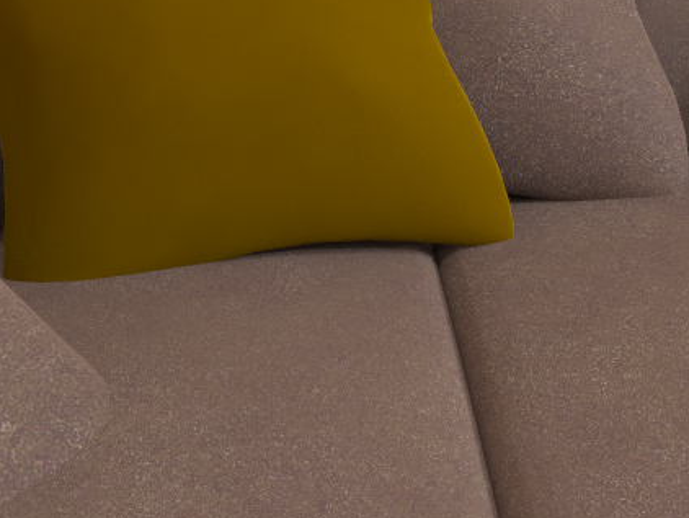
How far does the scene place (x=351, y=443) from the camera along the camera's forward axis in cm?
116

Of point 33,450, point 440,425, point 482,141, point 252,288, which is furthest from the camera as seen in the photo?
point 482,141

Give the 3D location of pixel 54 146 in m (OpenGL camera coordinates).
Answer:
(-0.31, 0.12, -1.54)

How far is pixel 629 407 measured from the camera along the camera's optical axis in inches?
46.1

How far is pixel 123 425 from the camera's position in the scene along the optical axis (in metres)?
1.19

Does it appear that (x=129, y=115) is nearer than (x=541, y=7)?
Yes

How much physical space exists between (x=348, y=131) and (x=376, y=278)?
157 mm

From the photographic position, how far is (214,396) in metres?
1.23

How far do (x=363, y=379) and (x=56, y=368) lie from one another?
262 millimetres

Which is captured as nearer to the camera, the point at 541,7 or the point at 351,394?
the point at 351,394

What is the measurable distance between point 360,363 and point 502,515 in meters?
0.24

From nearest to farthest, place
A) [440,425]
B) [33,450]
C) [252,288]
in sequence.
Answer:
[33,450], [440,425], [252,288]

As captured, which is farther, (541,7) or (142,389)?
(541,7)

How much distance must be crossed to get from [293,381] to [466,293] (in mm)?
279

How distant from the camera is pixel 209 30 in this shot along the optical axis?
59.1 inches

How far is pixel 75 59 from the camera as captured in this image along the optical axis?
60.0 inches

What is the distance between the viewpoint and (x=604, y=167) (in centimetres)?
163

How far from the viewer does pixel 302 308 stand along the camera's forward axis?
141 cm

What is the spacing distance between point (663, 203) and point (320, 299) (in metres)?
0.42

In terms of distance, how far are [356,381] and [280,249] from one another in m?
0.35

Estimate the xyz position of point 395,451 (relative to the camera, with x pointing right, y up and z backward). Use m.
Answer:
(0.04, -0.15, -1.15)

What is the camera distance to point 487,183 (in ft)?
5.16

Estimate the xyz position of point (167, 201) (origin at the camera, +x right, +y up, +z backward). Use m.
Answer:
(-0.19, 0.06, -1.51)
